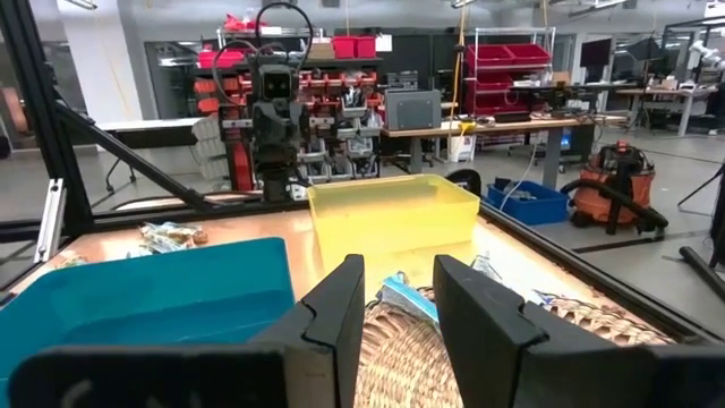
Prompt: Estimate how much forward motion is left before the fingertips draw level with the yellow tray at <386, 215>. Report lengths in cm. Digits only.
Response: 39.1

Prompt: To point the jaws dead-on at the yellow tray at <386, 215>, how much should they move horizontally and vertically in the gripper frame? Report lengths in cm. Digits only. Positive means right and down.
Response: (2.0, 14.0)

